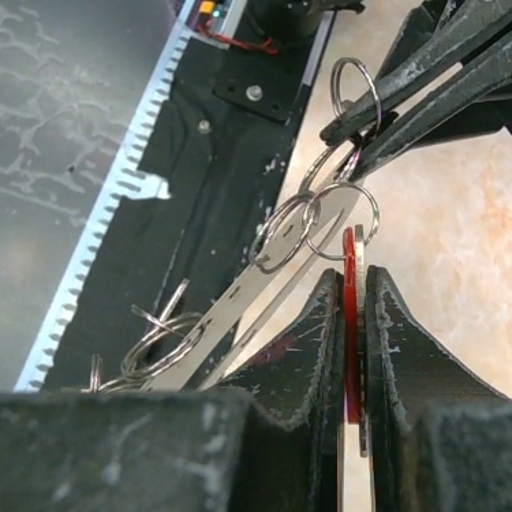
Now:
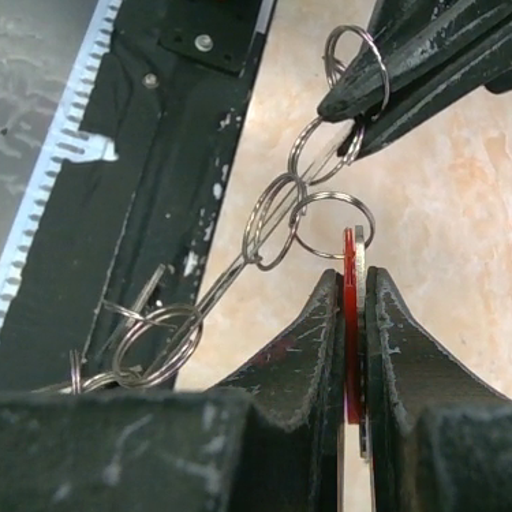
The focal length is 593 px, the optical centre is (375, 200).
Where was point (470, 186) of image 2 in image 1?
[501, 236]
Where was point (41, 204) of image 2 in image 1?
[99, 236]
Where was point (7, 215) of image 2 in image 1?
[68, 245]
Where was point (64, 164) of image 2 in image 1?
[122, 200]
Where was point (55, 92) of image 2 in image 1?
[118, 134]
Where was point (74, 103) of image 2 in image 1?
[134, 144]
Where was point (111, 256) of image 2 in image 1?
[159, 287]
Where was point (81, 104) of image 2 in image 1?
[140, 146]
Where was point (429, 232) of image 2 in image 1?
[460, 279]
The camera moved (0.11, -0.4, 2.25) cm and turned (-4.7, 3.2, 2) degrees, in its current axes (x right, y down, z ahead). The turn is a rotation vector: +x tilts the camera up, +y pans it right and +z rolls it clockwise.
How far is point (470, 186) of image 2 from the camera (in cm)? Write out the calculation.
Same point in image 1: (501, 236)
Lens distortion: small
Without the rotation = (501, 236) rotated by (4.7, -3.2, -2) degrees = (467, 183)
Shift in x = 467 - 470 = -3 px, too small to triangulate
Depth by eye ≈ 56.3 cm
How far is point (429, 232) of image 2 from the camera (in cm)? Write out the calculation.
Same point in image 1: (460, 279)
Lens distortion: small
Without the rotation = (460, 279) rotated by (4.7, -3.2, -2) degrees = (428, 227)
Shift in y = 227 - 232 = -5 px, too small to triangulate
Depth by eye ≈ 53.2 cm
